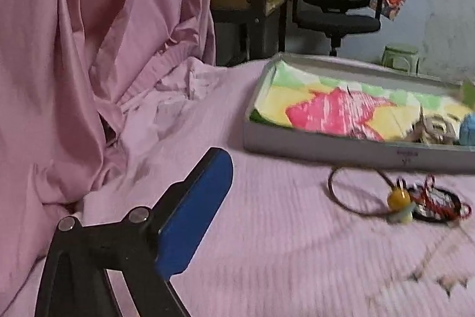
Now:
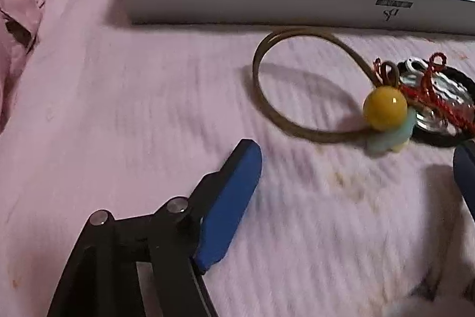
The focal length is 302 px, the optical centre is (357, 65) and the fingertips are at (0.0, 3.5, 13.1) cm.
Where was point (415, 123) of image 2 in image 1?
[415, 208]
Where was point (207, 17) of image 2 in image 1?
[297, 155]
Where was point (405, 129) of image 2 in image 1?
[408, 210]
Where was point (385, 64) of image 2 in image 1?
[400, 180]
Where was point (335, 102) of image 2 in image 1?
[372, 201]
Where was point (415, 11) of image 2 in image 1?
[420, 158]
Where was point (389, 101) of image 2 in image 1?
[399, 196]
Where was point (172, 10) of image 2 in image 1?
[276, 148]
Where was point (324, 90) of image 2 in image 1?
[366, 196]
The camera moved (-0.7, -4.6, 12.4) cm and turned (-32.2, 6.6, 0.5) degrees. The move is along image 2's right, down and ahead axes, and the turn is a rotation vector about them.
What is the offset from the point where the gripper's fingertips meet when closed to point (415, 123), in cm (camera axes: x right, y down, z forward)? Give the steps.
Same point in image 1: (415, 208)
Lens distortion: too large to triangulate
Depth ≈ 12.5 cm
Right of the camera = (x − centre x) × depth / focal length = (415 − 357) × 12.5 / 302 = 2.4 cm
Down from the camera = (y − centre y) × depth / focal length = (123 − 65) × 12.5 / 302 = 2.4 cm
Offset = (right, down, depth) − fingertips = (2.4, 2.4, 12.5) − (0.0, 3.5, 13.1) = (2.4, -1.1, -0.6) cm
Would closing now pinch that exact spot? maybe
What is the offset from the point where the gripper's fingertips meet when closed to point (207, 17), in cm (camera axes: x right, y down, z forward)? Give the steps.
Same point in image 1: (297, 155)
Lens distortion: too large to triangulate
Depth ≈ 15.4 cm
Right of the camera ≈ -8.5 cm
Down from the camera ≈ -2.7 cm
Offset = (right, down, depth) − fingertips = (-8.5, -2.7, 15.4) − (0.0, 3.5, 13.1) = (-8.5, -6.2, 2.3) cm
Would closing now pinch that exact spot? no
